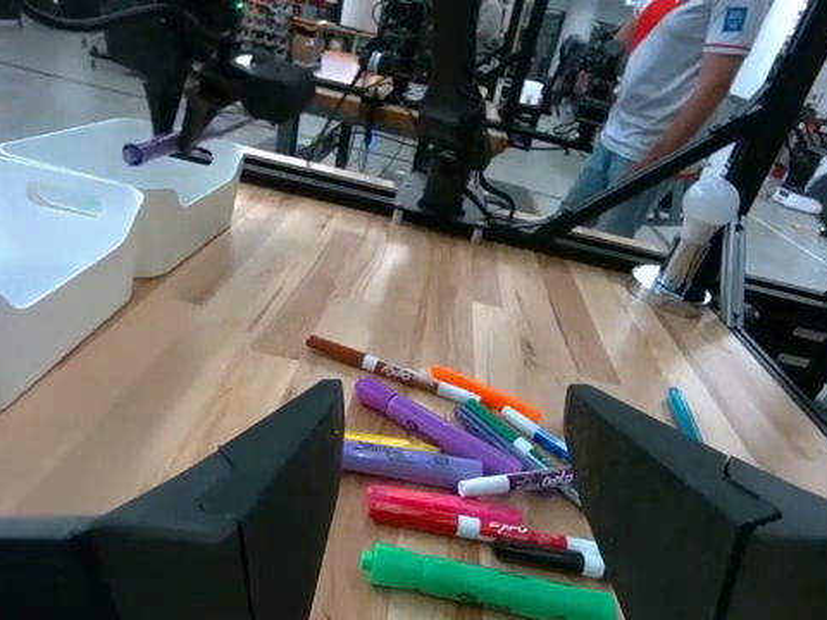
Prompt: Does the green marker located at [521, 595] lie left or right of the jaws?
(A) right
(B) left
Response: (A)

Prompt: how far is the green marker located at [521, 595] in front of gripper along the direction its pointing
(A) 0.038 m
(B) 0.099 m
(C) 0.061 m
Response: (B)

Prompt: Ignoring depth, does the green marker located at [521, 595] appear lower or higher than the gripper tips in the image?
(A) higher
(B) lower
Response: (B)

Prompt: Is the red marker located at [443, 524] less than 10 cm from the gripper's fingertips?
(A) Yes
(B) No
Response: (B)

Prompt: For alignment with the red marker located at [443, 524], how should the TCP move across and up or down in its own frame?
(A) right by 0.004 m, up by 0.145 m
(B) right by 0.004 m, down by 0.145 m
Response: (B)

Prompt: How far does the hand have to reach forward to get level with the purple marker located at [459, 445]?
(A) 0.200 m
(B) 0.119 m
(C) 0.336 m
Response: (A)

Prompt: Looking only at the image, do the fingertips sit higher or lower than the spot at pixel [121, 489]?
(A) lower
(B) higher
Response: (B)

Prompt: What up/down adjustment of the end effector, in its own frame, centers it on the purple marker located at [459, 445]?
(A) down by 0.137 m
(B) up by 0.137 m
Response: (A)

